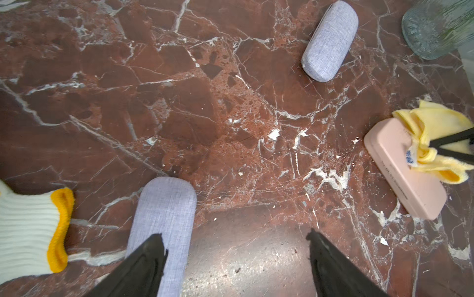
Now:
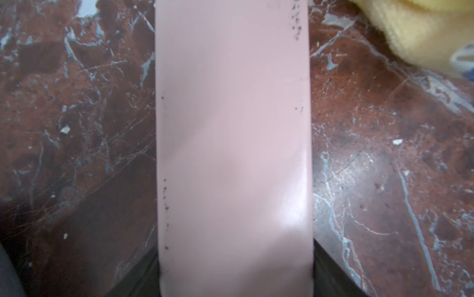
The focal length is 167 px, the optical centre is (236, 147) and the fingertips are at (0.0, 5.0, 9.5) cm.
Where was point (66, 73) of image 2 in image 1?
[252, 152]
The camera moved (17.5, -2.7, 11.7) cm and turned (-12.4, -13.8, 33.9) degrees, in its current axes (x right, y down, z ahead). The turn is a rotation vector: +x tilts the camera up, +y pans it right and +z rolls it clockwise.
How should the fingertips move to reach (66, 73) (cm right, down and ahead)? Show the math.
Same point in image 1: (252, 152)
Lens distortion: small
With the camera's turn undone = (252, 152) rotated by (12.4, 13.8, -33.9) degrees = (282, 94)
Shift in x = 282 - 66 = 216 px
Pixels from centre = 282 - 236 = 46 px
Depth = (focal length * move right - pixels from centre * move ahead) / shift = (167 * 17.5 - 46 * 11.7) / 216 = (2922.5 - 538.2) / 216 = 2384.3 / 216 = 11.0 cm
Right of the camera: about -11.3 cm
Down from the camera: about -4.6 cm
Offset = (right, down, depth) - fingertips = (-11.3, -4.6, 11.0) - (0.0, 5.0, 9.5) = (-11.3, -9.6, 1.5) cm
Between the fingers? no
